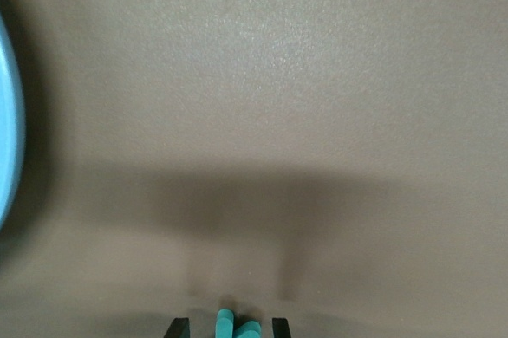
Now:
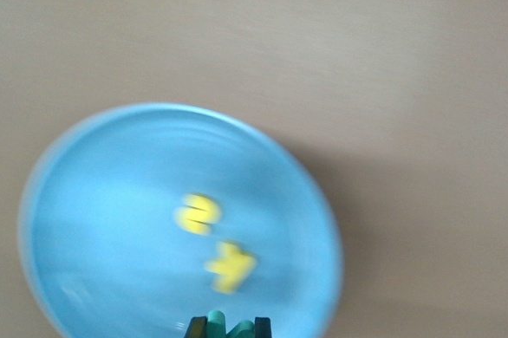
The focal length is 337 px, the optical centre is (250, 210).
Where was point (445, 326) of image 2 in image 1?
[258, 198]
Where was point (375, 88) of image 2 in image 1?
out of view
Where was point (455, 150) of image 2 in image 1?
out of view
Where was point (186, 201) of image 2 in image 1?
out of view
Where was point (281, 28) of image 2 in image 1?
out of view
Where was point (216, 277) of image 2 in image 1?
out of view
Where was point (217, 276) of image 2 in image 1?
out of view
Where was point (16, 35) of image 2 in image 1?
out of view
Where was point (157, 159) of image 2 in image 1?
out of view
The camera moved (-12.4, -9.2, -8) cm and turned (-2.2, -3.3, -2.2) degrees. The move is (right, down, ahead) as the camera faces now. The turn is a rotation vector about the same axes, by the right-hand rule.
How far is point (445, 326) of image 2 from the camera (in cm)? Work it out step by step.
Match in image 1: (258, 198)
Lens distortion: small
Without the rotation = (258, 198) rotated by (2.2, 3.3, 2.2) degrees = (278, 186)
Shift in x = 278 - 445 = -167 px
Pixels from centre = 278 - 250 = 28 px
Depth = (focal length * move right - pixels from centre * move ahead) / shift = (337 * (-12.4) - 28 * (-8)) / (-167) = (-4178.8 - (-224)) / (-167) = -3954.8 / (-167) = 23.7 cm
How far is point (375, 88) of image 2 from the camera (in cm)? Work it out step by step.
Match in image 1: out of view, so can't triangulate
Depth by eye ≈ 19.3 cm
